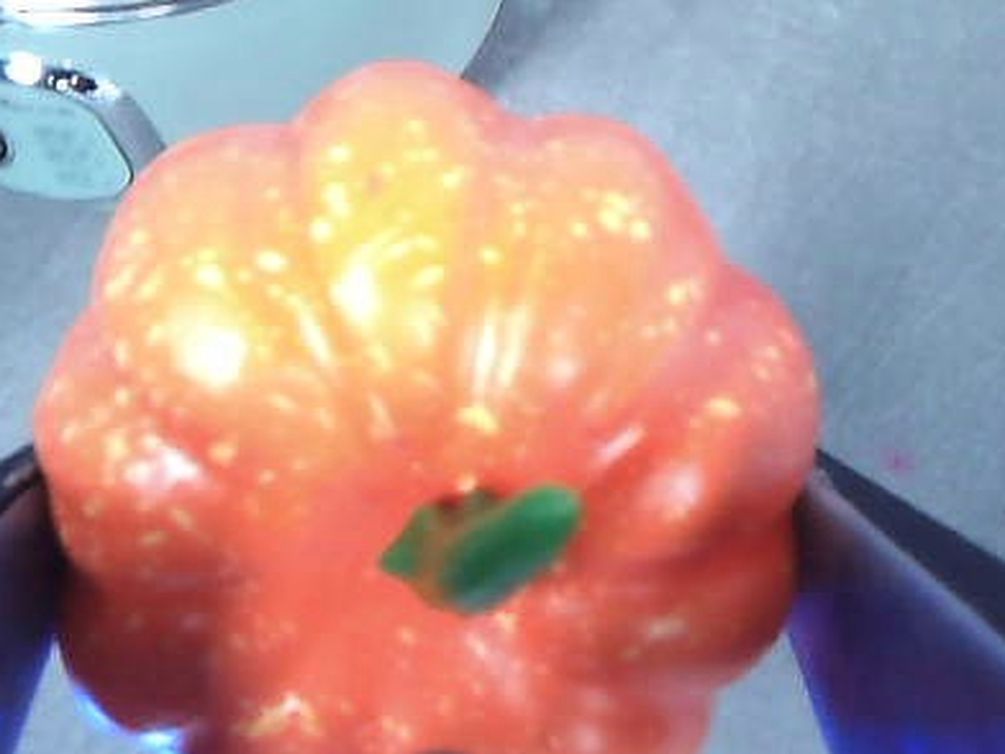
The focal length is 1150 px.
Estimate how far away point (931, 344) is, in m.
0.402
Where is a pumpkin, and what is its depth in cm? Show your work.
Position in the image: (431, 462)
Edges: (43, 461), (816, 428)
Apparent size = √((816 - 43)² + (461 - 428)²) = 774 px
Actual size ≈ 6.9 cm
Depth = focal length × actual size / apparent size = 1150 × 6.9 / 774 = 10.3 cm
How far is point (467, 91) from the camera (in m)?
0.116
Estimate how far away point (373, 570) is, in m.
0.097
